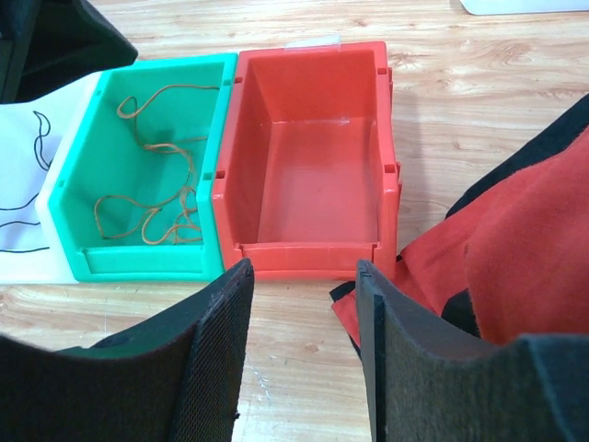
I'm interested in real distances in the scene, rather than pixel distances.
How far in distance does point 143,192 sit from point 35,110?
136mm

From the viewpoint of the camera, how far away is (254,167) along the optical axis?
32.5 centimetres

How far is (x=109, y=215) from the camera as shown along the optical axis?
0.34 meters

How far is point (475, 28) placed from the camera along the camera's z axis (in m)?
0.40

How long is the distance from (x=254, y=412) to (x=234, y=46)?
0.38 m

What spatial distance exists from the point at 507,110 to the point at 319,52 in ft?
0.59

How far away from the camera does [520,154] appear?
1.043 ft

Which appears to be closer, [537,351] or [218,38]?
[537,351]

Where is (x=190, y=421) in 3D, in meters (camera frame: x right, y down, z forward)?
(-0.021, 0.040, 0.081)

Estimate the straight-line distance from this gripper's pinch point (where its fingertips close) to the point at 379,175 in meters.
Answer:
0.13

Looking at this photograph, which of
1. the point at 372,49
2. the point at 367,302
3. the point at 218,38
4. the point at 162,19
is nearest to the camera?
the point at 367,302

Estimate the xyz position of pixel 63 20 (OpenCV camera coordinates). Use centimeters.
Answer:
(-10.8, -9.4, 19.0)

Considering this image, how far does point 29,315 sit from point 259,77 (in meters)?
0.28

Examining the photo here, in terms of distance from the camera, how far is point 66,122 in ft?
1.32

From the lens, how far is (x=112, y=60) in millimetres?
233

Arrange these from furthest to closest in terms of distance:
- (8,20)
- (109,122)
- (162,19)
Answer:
(162,19) → (109,122) → (8,20)

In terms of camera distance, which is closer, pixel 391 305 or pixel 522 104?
pixel 391 305

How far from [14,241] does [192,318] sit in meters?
0.37

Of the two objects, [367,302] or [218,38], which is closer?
[367,302]

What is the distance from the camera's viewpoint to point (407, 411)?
0.07 metres

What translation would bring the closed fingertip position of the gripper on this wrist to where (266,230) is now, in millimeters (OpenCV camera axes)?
(-27, -11, 182)

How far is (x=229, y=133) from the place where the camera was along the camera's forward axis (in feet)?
0.94

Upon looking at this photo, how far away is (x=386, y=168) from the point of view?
25.4cm

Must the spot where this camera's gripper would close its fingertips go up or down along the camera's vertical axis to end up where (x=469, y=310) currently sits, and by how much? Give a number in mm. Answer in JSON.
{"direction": "down", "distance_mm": 25}

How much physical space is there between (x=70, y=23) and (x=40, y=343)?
0.25 metres

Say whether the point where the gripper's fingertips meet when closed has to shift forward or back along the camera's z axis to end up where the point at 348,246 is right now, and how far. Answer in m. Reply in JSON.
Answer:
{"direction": "forward", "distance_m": 0.118}

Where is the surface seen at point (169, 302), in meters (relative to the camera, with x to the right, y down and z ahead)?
(-0.099, 0.065, 0.323)
